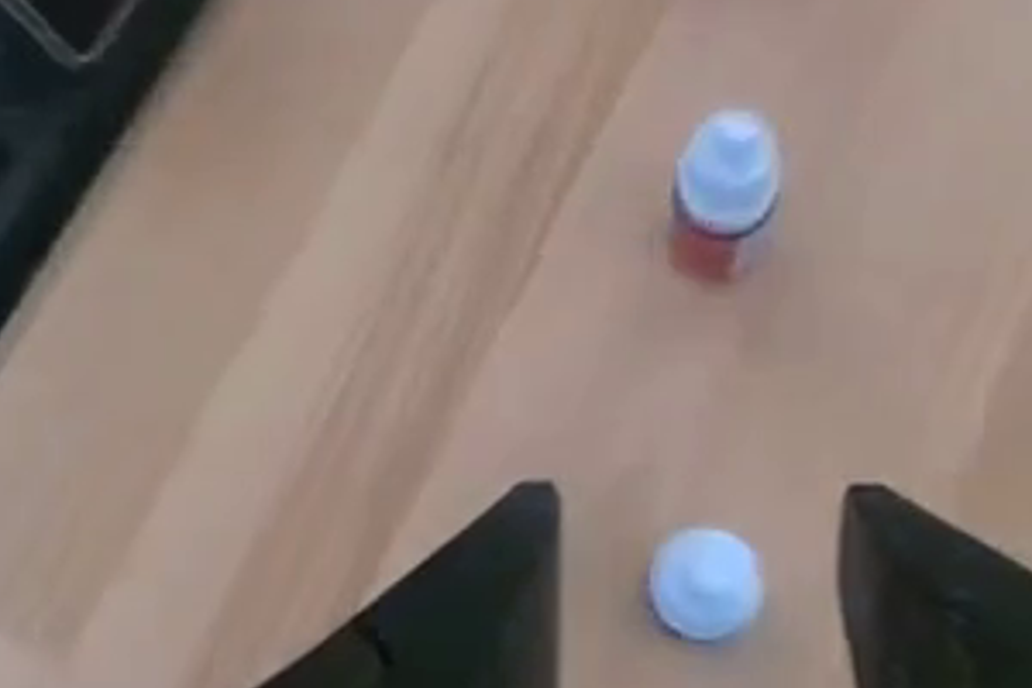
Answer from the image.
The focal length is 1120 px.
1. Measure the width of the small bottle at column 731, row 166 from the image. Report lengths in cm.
1.7 centimetres
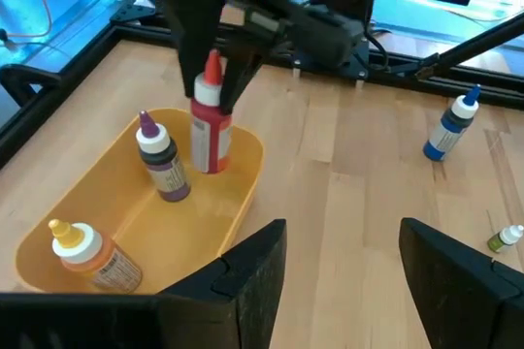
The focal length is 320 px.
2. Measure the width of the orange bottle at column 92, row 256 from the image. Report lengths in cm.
3.1 centimetres
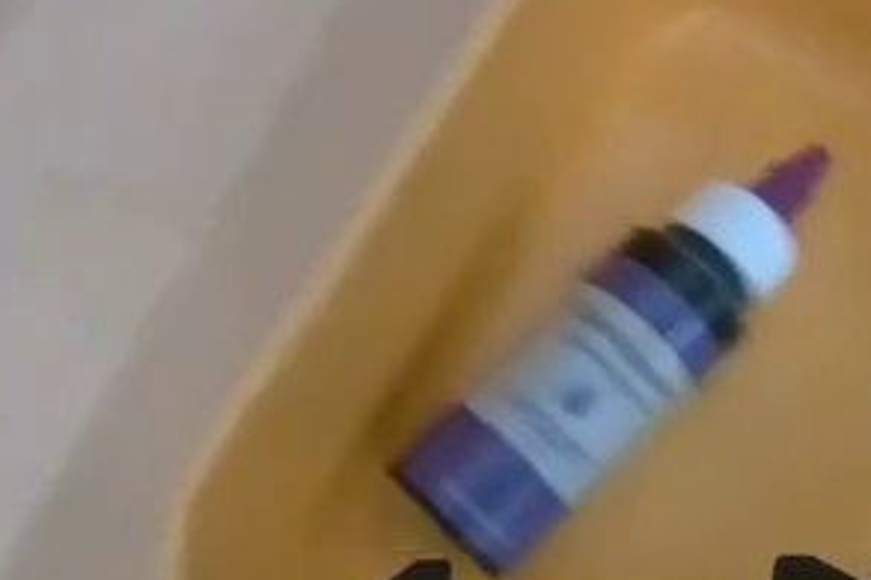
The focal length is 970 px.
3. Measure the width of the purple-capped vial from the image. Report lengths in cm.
3.1 centimetres
